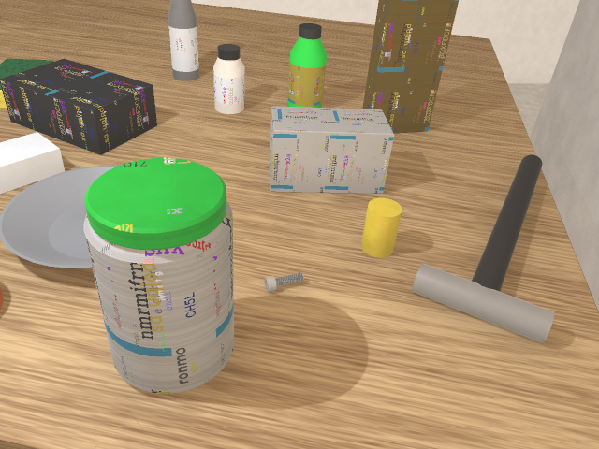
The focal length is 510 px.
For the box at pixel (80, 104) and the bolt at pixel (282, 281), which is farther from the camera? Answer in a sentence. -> For the box at pixel (80, 104) versus the bolt at pixel (282, 281), the deeper object is the box.
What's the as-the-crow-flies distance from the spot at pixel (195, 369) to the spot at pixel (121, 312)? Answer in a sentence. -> The real-world distance between the spot at pixel (195, 369) and the spot at pixel (121, 312) is approximately 6.7 cm.
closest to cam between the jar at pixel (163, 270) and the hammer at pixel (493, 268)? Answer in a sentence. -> Between the jar at pixel (163, 270) and the hammer at pixel (493, 268), the one closer to the camera is the jar.
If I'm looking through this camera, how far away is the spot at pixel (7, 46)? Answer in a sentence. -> The spot at pixel (7, 46) lies at roughly 89.4 cm from the camera.
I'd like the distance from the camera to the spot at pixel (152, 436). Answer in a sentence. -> From where the picture was taken, the spot at pixel (152, 436) is about 32.8 cm away.
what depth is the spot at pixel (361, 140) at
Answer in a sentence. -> The range from the camera to the spot at pixel (361, 140) is 54.3 cm.
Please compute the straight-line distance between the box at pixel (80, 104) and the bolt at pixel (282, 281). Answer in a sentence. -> The distance from the box at pixel (80, 104) to the bolt at pixel (282, 281) is 33.4 cm.
